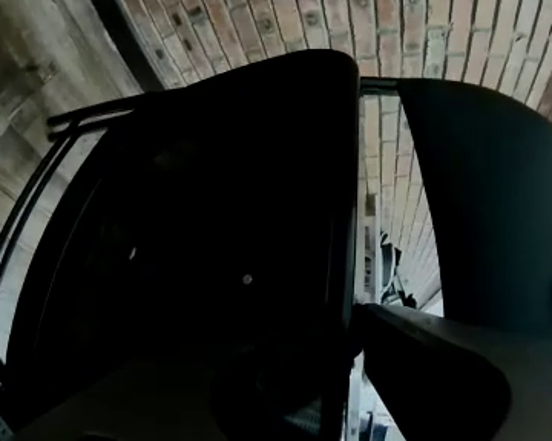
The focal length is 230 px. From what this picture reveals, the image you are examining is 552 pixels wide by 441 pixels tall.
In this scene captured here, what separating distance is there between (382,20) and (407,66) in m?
0.132

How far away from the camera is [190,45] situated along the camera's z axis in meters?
0.533

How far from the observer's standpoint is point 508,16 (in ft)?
0.702

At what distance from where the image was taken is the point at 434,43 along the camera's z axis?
349 millimetres

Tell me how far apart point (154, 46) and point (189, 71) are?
0.128 m

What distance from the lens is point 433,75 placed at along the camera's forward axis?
0.415 meters

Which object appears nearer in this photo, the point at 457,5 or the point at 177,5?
the point at 457,5

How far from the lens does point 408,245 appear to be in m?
1.251

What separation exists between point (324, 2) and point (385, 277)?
1015 mm

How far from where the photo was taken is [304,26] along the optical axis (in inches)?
16.70

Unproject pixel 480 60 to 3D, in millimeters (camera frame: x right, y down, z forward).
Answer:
(467, -391, 329)

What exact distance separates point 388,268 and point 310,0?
0.999 meters

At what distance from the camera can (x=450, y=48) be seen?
1.121 ft

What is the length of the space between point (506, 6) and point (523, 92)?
0.264 metres

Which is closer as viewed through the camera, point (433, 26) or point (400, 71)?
point (433, 26)

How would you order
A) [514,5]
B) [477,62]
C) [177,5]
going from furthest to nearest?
[177,5] → [477,62] → [514,5]

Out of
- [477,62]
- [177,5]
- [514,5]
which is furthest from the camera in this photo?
[177,5]

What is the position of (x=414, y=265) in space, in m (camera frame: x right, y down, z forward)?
(1.016, 0.372, 1.526)

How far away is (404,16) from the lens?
32.8 centimetres

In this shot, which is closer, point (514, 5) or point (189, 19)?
point (514, 5)

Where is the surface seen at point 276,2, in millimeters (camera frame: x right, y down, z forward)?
(-34, -470, 391)

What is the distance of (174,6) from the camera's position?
446 millimetres

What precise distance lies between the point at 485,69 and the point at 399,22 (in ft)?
0.862
